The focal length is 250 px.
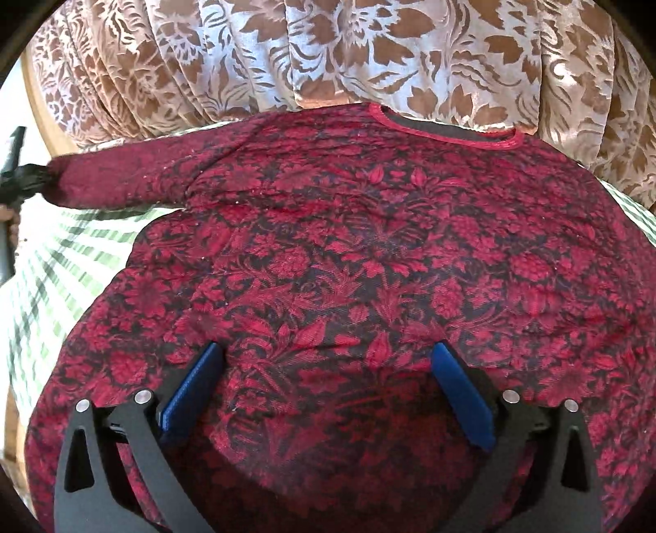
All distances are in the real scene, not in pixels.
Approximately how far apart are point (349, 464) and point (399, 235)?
0.339 feet

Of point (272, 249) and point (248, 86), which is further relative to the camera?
point (248, 86)

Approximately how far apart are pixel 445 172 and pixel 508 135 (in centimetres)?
12.8

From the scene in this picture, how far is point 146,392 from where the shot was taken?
61mm

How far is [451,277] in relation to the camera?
0.348 ft

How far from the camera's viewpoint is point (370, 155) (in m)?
0.166

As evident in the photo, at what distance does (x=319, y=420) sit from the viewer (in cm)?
7.9

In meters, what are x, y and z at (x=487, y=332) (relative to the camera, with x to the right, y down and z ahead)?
(0.068, 0.025, 0.091)

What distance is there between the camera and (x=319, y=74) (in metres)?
0.283

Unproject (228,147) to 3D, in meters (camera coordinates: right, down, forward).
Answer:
(-0.087, -0.111, 0.190)

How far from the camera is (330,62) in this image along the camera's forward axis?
0.271 meters

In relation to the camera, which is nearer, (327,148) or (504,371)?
(504,371)

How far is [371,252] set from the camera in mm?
117

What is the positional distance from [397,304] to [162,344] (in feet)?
0.353

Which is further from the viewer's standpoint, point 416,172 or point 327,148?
point 327,148

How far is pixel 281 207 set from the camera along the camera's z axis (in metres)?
0.142

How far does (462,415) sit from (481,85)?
1.264 feet
